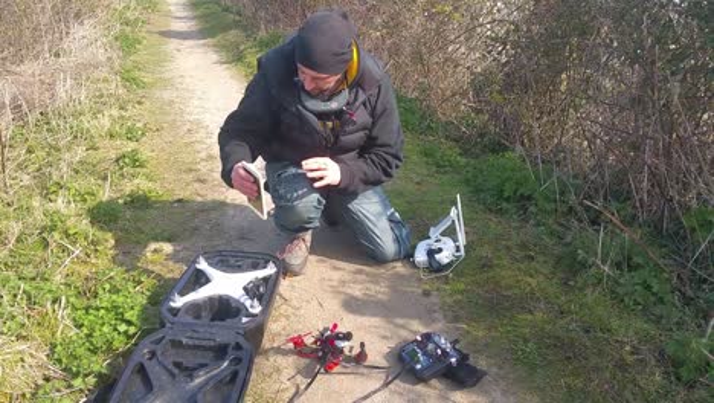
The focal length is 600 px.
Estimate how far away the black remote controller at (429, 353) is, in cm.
282.6
